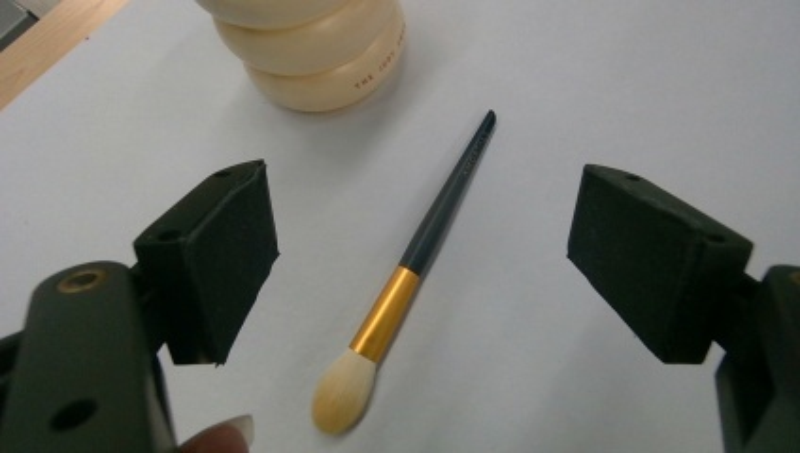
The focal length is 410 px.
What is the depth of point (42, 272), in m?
0.245
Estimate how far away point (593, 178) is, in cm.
9.7
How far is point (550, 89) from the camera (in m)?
0.237
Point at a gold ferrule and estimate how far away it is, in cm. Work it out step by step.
Position in the image: (370, 342)
Opposite edges: (362, 356), (412, 273)
Size in pixels = √((412 − 362)² + (356 − 273)²) = 97 px
True size ≈ 4.5 cm
Distance = focal length × true size ÷ size in pixels = 410 × 4.5 ÷ 97 = 19.0 cm
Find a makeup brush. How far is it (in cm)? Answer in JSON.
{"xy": [342, 393], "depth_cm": 18.5}
